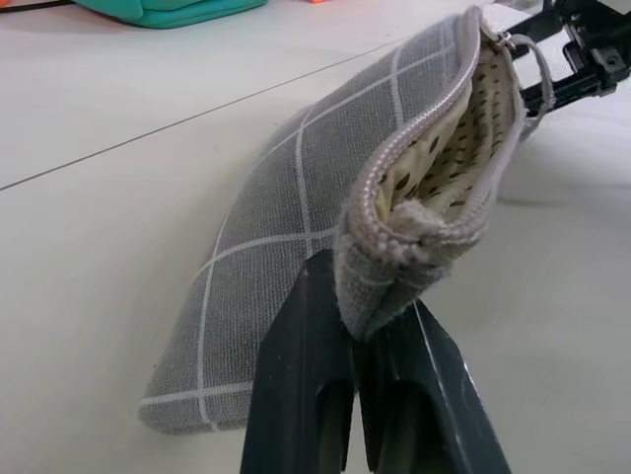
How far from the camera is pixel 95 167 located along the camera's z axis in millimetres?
216

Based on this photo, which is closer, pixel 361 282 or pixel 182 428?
pixel 361 282

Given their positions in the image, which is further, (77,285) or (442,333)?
(77,285)

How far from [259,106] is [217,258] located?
19.6cm

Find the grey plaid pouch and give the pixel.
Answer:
[325, 238]

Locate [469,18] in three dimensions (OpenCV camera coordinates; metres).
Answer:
(0.050, -0.071, 0.123)

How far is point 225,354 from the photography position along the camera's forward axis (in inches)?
3.80

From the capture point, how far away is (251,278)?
0.341ft

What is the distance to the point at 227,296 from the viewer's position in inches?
4.08

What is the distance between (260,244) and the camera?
0.110m

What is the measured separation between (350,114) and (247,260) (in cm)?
5.7

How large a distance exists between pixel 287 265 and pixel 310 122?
5.6 centimetres

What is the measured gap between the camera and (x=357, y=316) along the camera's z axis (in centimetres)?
6.1

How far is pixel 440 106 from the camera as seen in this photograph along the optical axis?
0.294 feet

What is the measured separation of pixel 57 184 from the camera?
20.3cm

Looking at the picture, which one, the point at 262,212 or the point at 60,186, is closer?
the point at 262,212

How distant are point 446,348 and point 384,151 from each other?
3.5 cm

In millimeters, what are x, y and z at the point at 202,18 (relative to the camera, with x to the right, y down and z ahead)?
(-112, -220, 384)
